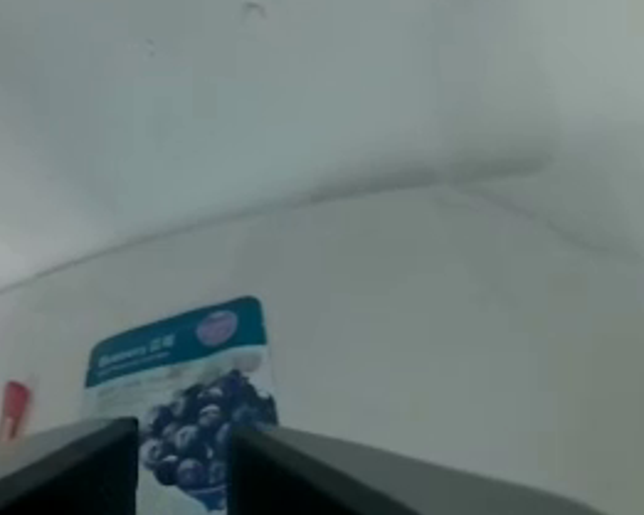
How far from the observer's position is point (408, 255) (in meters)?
0.20

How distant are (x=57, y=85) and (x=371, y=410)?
0.797ft

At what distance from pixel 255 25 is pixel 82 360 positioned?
226mm

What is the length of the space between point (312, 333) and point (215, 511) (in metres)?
0.09

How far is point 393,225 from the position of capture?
8.61 inches

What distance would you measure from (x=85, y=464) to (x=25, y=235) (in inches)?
10.27

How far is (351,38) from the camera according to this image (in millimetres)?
192

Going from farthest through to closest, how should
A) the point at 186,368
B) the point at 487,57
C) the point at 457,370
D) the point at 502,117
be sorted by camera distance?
the point at 502,117
the point at 487,57
the point at 186,368
the point at 457,370

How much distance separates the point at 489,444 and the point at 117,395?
0.18 metres

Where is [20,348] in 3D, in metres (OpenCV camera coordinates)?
(-0.216, 0.074, 0.210)

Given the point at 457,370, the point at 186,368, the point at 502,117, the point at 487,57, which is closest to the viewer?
the point at 457,370

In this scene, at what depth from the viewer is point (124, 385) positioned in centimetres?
18.1

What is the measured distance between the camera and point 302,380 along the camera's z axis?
171 millimetres

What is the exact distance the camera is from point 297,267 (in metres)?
0.21

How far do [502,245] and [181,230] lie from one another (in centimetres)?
20.1

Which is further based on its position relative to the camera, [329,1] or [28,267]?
[28,267]

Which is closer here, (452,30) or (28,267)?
(452,30)

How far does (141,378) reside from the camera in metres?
0.18

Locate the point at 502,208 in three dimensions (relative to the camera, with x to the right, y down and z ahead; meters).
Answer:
(0.101, -0.026, 0.211)

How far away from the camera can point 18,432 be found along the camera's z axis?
6.58 inches

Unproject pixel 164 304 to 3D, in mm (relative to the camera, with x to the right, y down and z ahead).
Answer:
(-95, 30, 213)

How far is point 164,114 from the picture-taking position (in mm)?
199

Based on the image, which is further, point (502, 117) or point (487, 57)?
point (502, 117)
